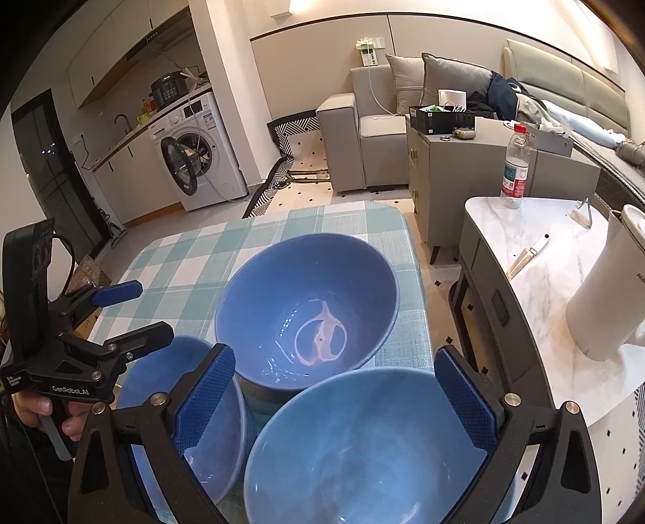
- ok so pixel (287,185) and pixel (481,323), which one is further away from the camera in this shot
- pixel (287,185)
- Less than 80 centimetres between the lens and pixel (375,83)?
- no
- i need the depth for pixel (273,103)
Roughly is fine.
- 159 centimetres
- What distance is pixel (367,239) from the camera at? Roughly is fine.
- 38 centimetres
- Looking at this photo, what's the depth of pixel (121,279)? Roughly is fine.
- 47 centimetres
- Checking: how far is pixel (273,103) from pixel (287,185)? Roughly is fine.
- 78 centimetres
